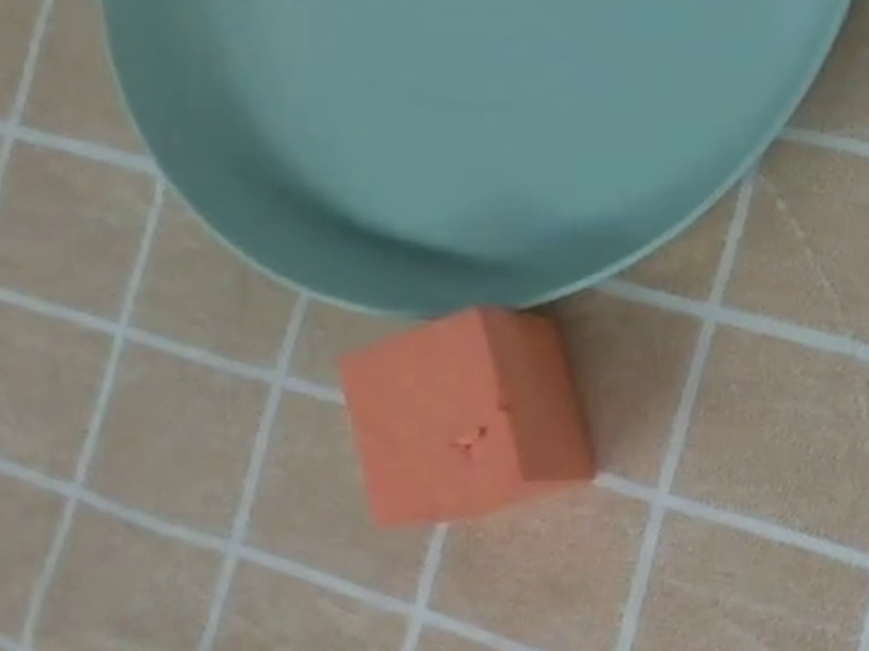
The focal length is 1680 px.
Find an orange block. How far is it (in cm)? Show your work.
Pixel: (469, 432)
Opposite edges: (355, 447), (572, 384)
Size in pixels = √((572 − 355)² + (447 − 384)²) = 226 px
Real size ≈ 4.6 cm
Distance from the camera = focal length × real size ÷ size in pixels = 1680 × 4.6 ÷ 226 = 34.2 cm
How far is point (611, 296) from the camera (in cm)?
35.9
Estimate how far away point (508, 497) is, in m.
0.334
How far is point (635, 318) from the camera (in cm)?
35.6
